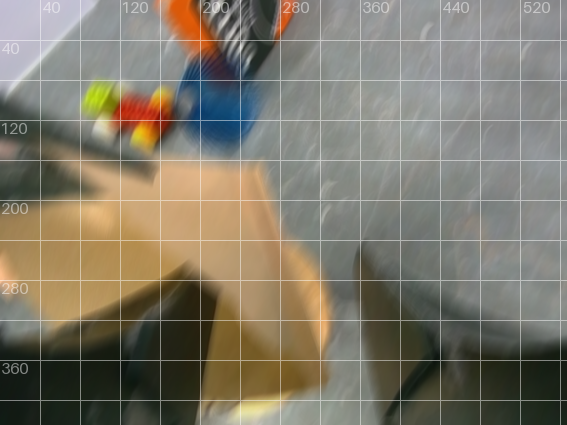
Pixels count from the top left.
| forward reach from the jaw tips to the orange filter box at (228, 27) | 11.8 inches |
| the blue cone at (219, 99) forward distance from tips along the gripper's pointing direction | 11.5 inches |
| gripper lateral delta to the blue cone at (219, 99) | left by 3.2 inches |
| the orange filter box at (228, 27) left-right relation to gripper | left |
